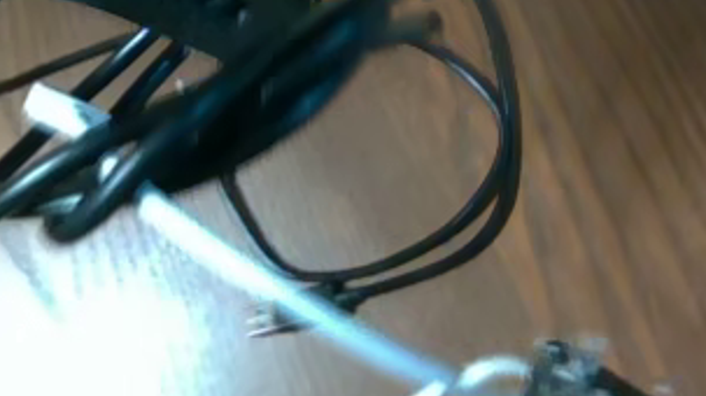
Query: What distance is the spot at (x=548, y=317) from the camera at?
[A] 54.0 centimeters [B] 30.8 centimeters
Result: B
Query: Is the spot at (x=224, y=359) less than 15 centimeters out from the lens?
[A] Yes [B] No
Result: B
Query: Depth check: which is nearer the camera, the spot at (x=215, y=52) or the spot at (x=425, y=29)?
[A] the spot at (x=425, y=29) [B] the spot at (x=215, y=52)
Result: B
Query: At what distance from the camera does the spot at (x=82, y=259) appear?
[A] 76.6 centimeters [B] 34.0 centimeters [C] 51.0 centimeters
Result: B
